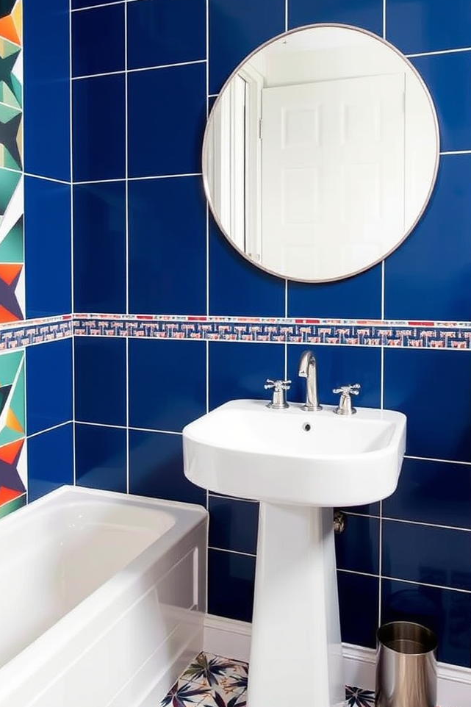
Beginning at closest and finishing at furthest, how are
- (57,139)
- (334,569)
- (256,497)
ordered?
(256,497), (334,569), (57,139)

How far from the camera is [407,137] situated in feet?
6.63

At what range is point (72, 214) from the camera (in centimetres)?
249

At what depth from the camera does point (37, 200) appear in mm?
2309

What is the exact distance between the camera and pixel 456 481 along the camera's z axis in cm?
206

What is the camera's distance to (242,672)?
2269 millimetres

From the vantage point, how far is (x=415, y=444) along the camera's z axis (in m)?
2.09

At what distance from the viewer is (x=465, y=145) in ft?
6.46

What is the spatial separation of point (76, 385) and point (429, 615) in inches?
53.8

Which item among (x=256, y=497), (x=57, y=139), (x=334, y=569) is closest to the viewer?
(x=256, y=497)

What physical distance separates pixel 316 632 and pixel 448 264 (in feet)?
3.41

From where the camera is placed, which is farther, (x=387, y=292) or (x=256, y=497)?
(x=387, y=292)

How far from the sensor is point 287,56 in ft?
6.98

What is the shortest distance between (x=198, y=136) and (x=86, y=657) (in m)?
1.53

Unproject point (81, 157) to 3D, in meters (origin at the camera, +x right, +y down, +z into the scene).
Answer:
(-0.53, -0.67, 2.45)

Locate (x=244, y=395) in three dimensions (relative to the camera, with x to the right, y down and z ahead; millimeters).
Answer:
(28, 132, 2272)

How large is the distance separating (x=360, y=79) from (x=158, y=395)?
1.16 metres

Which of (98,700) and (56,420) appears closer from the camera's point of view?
(98,700)

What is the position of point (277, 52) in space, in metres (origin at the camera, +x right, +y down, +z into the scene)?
(0.13, -0.90, 2.14)

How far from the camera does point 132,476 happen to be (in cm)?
247

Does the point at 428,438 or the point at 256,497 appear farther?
the point at 428,438

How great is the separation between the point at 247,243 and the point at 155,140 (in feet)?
1.55

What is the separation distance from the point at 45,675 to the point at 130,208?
1.44 metres
